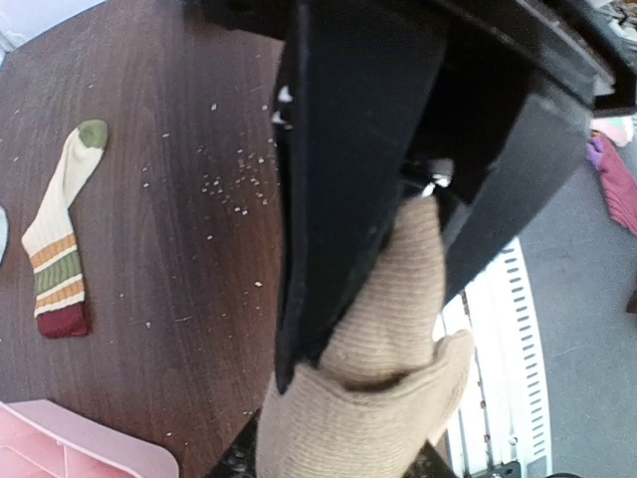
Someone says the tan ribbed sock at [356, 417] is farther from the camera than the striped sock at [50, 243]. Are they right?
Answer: no
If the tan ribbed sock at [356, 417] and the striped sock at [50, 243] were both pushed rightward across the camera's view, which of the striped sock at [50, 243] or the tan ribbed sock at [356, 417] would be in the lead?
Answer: the tan ribbed sock
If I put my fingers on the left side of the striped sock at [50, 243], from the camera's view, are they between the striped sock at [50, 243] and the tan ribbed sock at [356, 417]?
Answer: no
